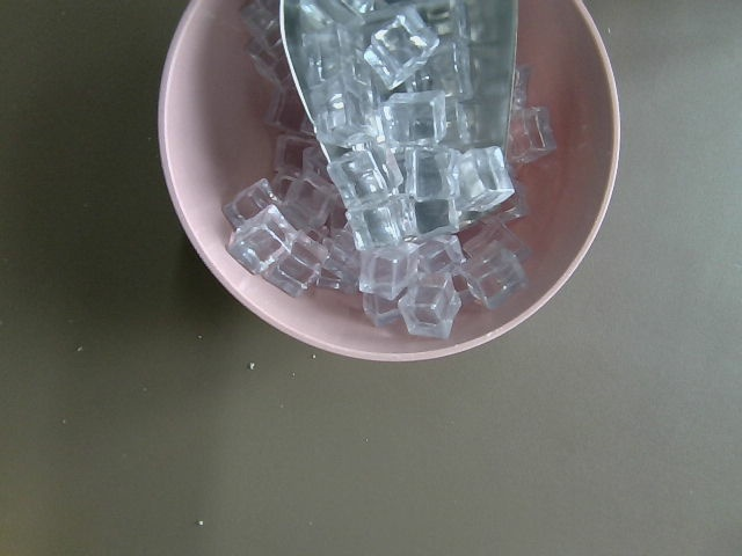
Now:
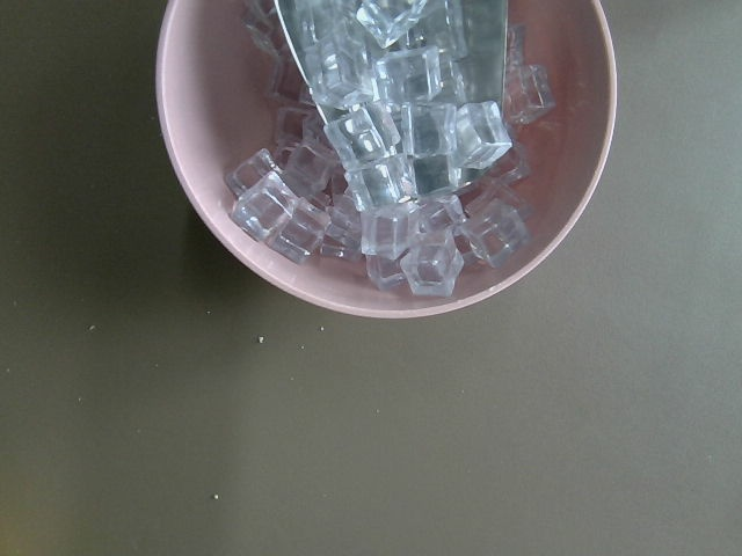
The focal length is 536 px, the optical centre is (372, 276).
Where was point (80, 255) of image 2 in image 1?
[69, 275]
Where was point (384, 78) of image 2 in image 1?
[389, 119]
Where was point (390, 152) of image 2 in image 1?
[392, 193]
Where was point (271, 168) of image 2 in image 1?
[270, 199]
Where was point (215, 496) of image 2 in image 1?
[199, 522]
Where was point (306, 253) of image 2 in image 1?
[303, 286]
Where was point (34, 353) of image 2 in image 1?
[18, 374]
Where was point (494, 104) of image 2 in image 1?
[498, 150]
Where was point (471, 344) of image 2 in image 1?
[462, 376]
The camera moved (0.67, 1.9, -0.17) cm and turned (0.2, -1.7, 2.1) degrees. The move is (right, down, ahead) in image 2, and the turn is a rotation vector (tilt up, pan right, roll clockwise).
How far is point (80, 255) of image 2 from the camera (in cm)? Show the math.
In image 1: (69, 275)
Lens distortion: small
Corrected for the turn = (69, 275) rotated by (-0.2, 1.7, -2.1) degrees = (90, 288)
Disparity in y = 288 − 255 = 33 px
Pixels from centre = 288 − 276 = 12 px
Depth = (focal length × move down − pixels from centre × move ahead) / disparity = (536 × 1.9 − 12 × (-0.17)) / 33 = (1018.4 − (-2.04)) / 33 = 1020.44 / 33 = 30.9 cm
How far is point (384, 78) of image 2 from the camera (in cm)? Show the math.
In image 1: (389, 119)
Lens distortion: small
Corrected for the turn = (389, 119) rotated by (-0.2, 1.7, -2.1) degrees = (399, 120)
Disparity in y = 120 − 78 = 42 px
Pixels from centre = 120 − 276 = -156 px
Depth = (focal length × move down − pixels from centre × move ahead) / disparity = (536 × 1.9 − (-156) × (-0.17)) / 42 = (1018.4 − 26.52) / 42 = 991.88 / 42 = 23.6 cm
